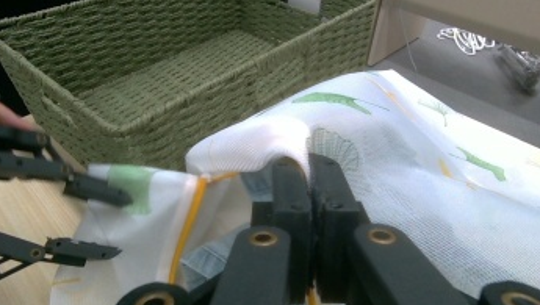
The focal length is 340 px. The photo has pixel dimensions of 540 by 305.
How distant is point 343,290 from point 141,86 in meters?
0.469

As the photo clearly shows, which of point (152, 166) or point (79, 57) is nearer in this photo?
point (152, 166)

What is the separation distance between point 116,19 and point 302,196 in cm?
46.1

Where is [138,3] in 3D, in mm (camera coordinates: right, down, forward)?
(-177, -201, 462)

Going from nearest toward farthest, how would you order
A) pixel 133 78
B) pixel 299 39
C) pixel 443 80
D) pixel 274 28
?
pixel 299 39 < pixel 133 78 < pixel 274 28 < pixel 443 80

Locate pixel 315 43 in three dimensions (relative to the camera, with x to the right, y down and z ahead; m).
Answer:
(0.050, -0.120, 0.374)

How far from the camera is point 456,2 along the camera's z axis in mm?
1387

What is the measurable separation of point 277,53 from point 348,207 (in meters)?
0.276

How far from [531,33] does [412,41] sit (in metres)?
0.806

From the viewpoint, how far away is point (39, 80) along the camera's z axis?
291mm

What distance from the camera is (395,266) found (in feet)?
0.197

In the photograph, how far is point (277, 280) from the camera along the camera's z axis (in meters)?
0.057

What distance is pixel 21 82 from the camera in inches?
14.31

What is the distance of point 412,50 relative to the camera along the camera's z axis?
78.61 inches

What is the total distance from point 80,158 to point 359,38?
36.9cm

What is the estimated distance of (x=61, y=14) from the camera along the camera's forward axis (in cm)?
39.9

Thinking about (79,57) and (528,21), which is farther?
(528,21)

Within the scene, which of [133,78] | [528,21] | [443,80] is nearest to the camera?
[133,78]

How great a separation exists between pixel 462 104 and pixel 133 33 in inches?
63.80

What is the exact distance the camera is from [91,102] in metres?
0.454

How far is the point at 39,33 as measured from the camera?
1.279 ft

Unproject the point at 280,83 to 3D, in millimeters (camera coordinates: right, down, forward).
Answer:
(13, -77, 385)

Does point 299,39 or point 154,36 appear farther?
point 154,36
